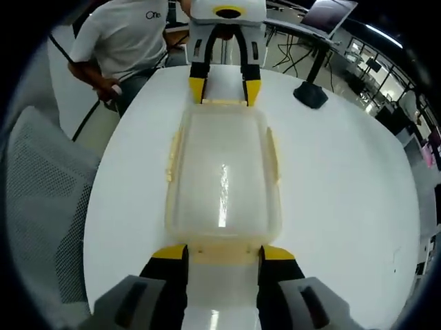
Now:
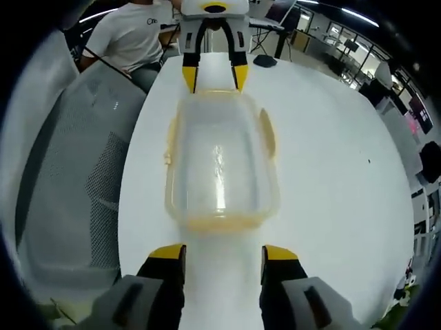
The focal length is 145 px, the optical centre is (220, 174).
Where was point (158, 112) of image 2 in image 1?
[103, 232]
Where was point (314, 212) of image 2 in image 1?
out of view
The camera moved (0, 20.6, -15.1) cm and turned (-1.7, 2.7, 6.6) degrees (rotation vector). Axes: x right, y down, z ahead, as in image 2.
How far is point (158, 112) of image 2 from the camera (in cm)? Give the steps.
Same point in image 1: (103, 232)
Lens distortion: too large to triangulate
Depth by eye ≈ 26.1 cm
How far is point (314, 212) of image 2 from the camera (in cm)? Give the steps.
Same point in image 1: out of view, so can't triangulate
Depth by eye ≈ 19.4 cm
